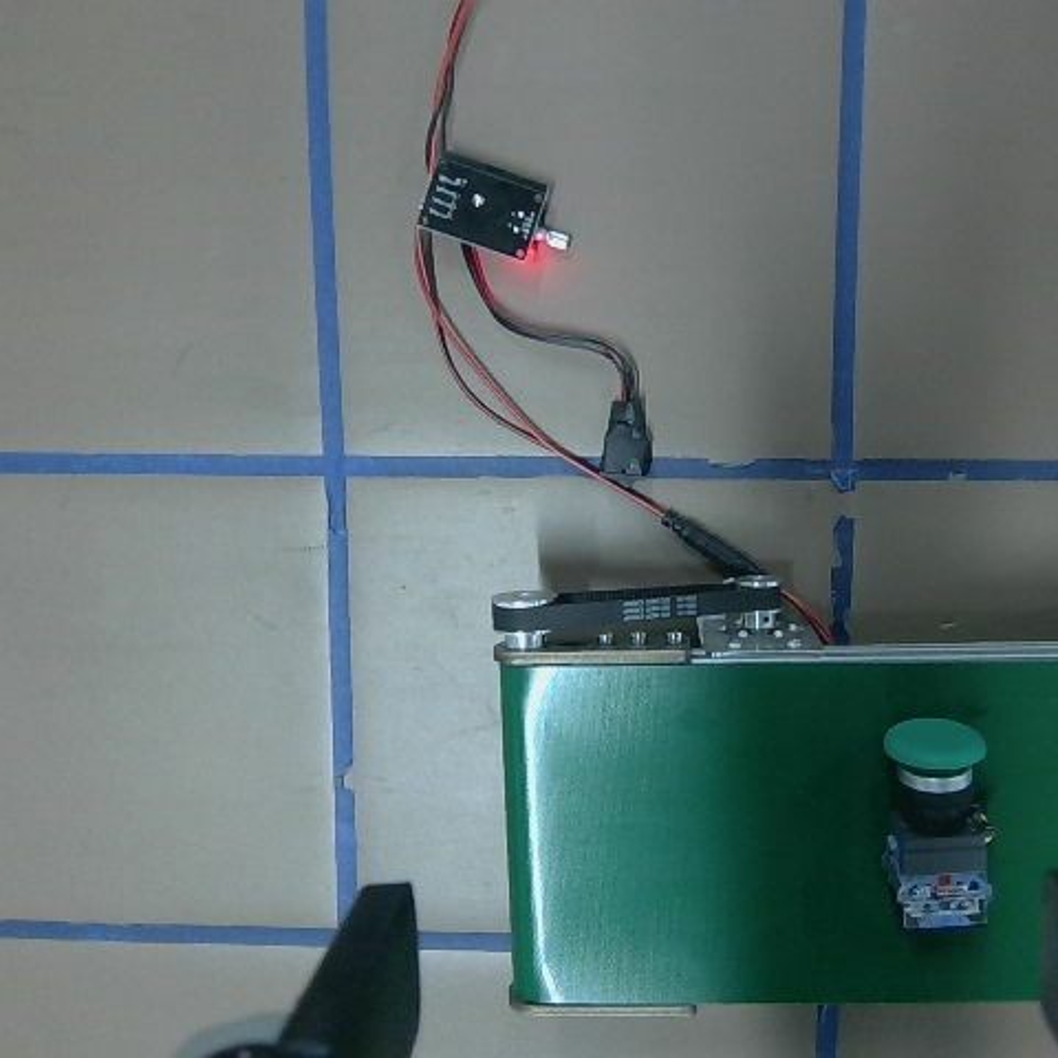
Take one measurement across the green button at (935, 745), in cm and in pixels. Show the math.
Physical span ≈ 3.9 cm
Endpoints: (884, 745), (984, 745)
Span in the image = 984 - 884 = 100 px
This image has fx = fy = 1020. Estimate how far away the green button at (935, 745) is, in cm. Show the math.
Depth = focal length * physical span / span in the image = 1020 * 3.9 / 100 = 39.8 cm
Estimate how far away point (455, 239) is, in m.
0.47
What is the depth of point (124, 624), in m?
0.50
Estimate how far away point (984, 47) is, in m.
0.45
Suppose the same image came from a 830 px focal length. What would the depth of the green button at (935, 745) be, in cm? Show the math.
Depth = focal length * physical span / span in the image = 830 * 3.9 / 100 = 32.4 cm
